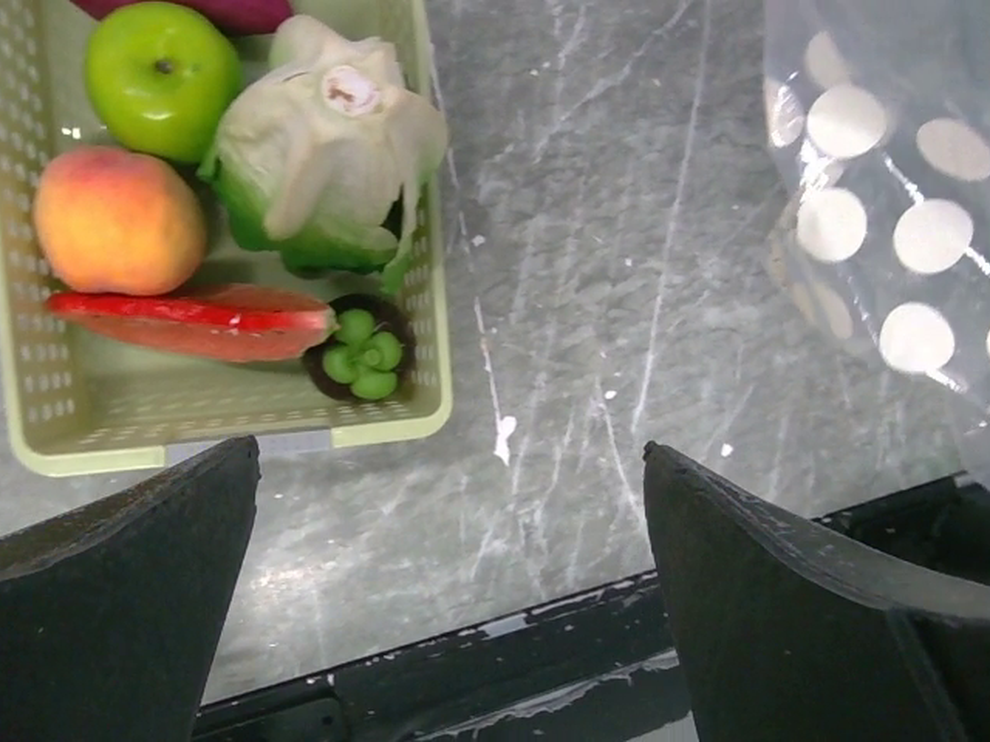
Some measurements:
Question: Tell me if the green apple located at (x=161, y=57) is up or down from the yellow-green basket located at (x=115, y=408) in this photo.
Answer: Up

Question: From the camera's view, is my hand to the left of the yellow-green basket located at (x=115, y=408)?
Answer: No

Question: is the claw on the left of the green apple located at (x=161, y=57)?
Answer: No

